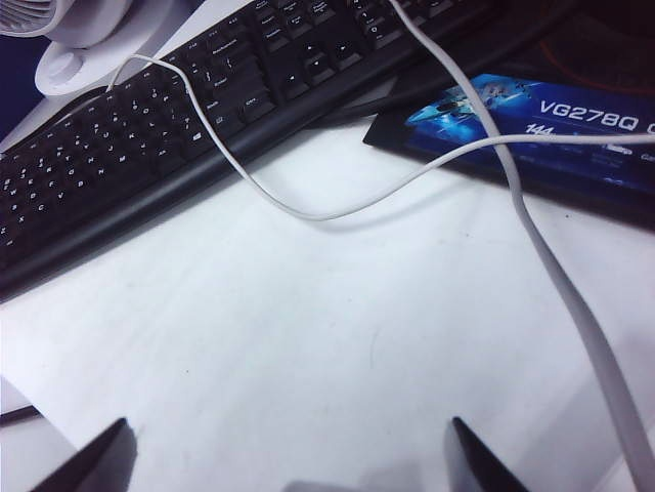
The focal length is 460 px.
depth from camera for the point at (411, 133)
0.269 meters, roughly.
How much extra depth does the point at (162, 361) have over the point at (625, 25)?
0.042 meters more distance.
From the viewpoint of this shot, is the point at (588, 459) under 0.085 meters away?
no
Along the viewing direction, how far away is the point at (355, 356)?
Roughly 0.234 meters.
What depth would a depth sensor at the camera report for the point at (472, 360)?
Looks like 0.211 meters.
What's the 3D distance the point at (162, 361) to the point at (625, 25)?
It's about 0.316 meters.
Looking at this photo, what's the depth of the point at (528, 156)?
Approximately 0.234 meters.
How much is the distance from the point at (588, 459) to the point at (528, 156)?
It comes to 0.138 meters.
